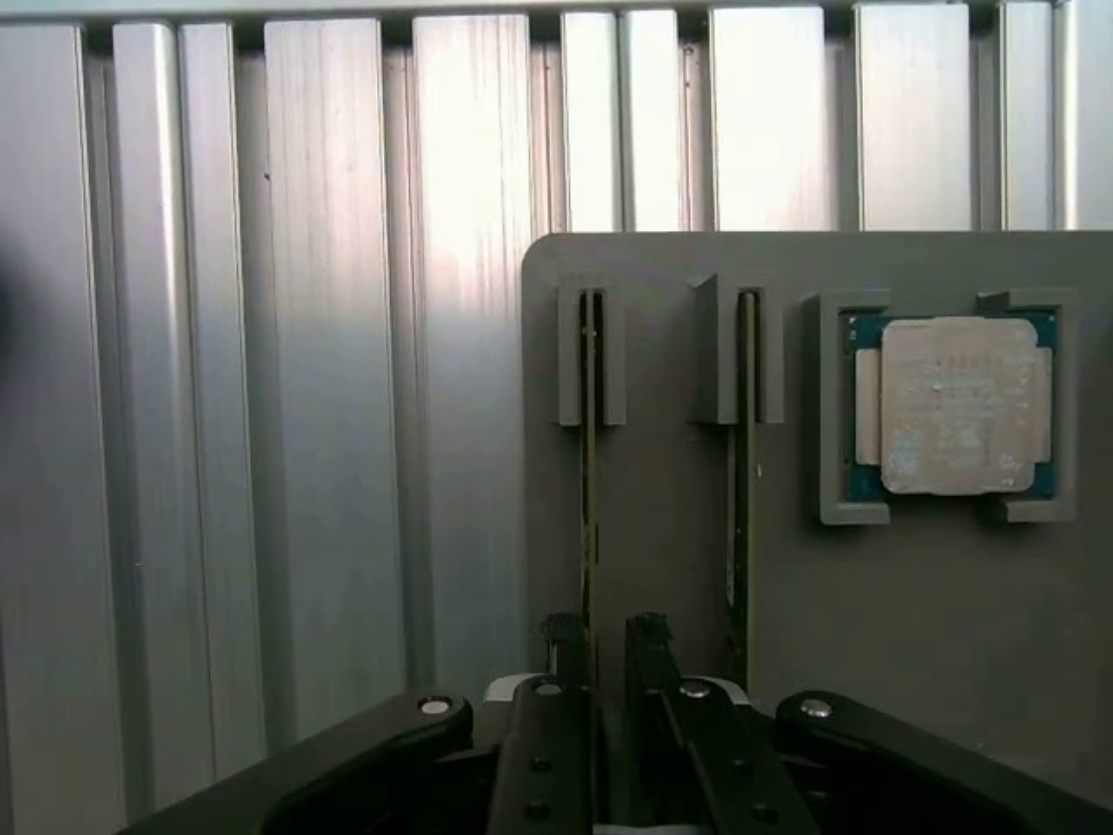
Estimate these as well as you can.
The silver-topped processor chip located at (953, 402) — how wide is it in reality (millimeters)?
Approx. 45 millimeters.
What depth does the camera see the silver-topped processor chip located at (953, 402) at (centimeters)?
Approx. 16.6 centimeters.
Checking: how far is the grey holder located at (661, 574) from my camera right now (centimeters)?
Approx. 18.0 centimeters.
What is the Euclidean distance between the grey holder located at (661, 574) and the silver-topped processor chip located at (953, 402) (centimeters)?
Approx. 8.4 centimeters.
